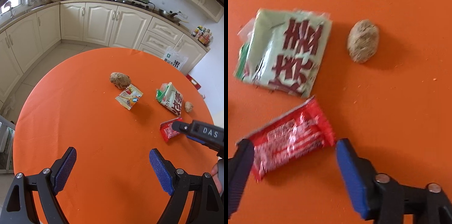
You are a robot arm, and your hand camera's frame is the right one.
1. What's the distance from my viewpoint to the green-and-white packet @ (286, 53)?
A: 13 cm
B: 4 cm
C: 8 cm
A: 13 cm
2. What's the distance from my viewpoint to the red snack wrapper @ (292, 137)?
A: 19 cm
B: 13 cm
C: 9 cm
B: 13 cm
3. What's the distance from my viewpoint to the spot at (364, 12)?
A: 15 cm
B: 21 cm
A: 15 cm
